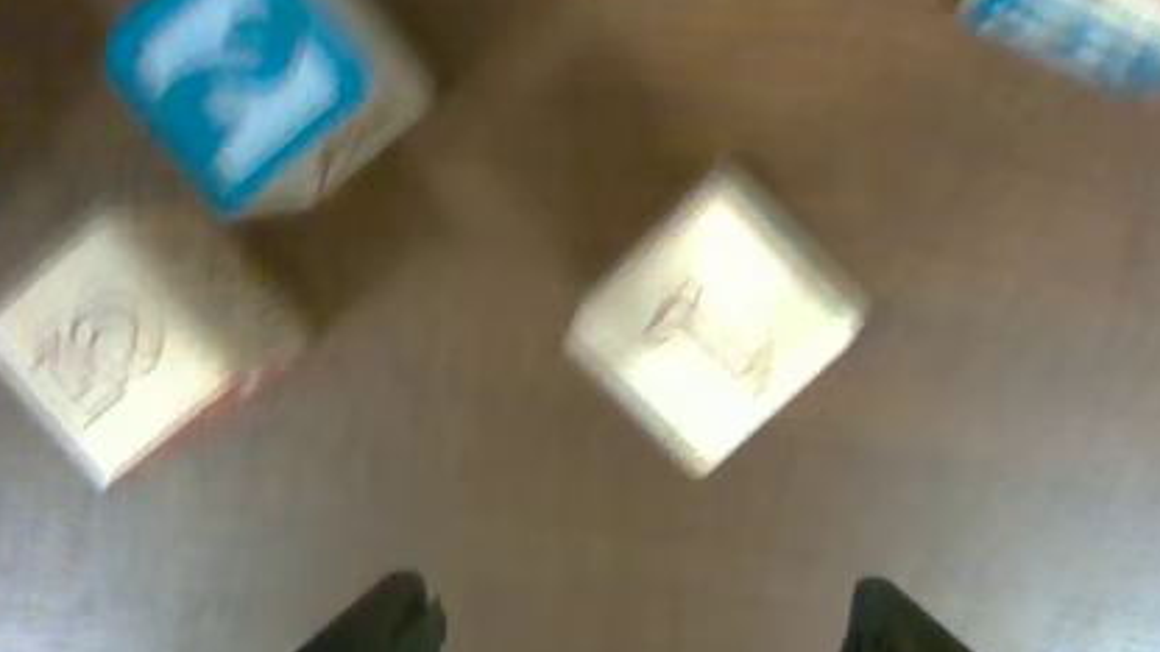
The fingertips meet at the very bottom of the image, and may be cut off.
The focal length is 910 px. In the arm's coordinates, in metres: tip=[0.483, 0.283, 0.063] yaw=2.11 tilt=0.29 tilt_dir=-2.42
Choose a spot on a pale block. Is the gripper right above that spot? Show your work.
Pale block: pixel (715, 316)
Spot straight below the gripper: (656, 428)
Error right in the picture ≈ 0.009 m
Error up in the picture ≈ 0.026 m
Picture right, in the arm's axes = (cos(yaw), sin(yaw)) = (cos(2.11), sin(2.11)) = (-0.513, 0.858)
Picture up, in the arm's axes = (-sin(yaw), cos(yaw)) = (-0.858, -0.513)
Move = error right × picture right + error up × picture up = 0.009 × (-0.513, 0.858) + 0.026 × (-0.858, -0.513) = (-0.027, -0.006) m
Goal = tip + move = (0.483, 0.283) + (-0.027, -0.006) = (0.456, 0.277) m
Length of the move = √((-0.027)² + (-0.006)²) = 0.028 m
Lined up (within 0.02 m)? 0.028 ≥ 0.02, so no
